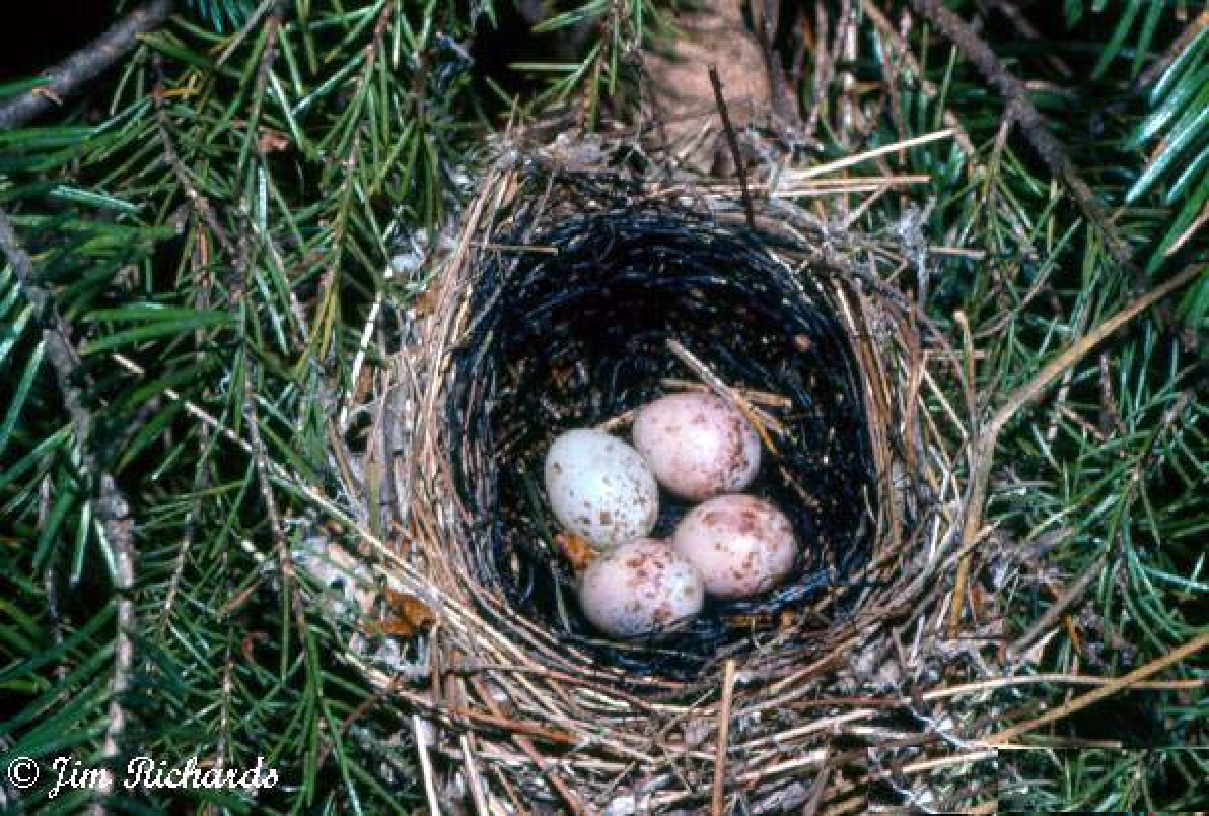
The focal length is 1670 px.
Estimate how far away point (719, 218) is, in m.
0.227
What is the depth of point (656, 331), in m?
0.248
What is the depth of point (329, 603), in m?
0.206
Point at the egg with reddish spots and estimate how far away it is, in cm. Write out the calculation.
Position in the image: (639, 589)
Edge pixels: (579, 597), (702, 583)
Size in the image = √((702 - 579)² + (597 - 583)²) = 124 px
True size ≈ 1.7 cm
Distance = focal length · true size / size in the image = 1670 · 1.7 / 124 = 22.9 cm
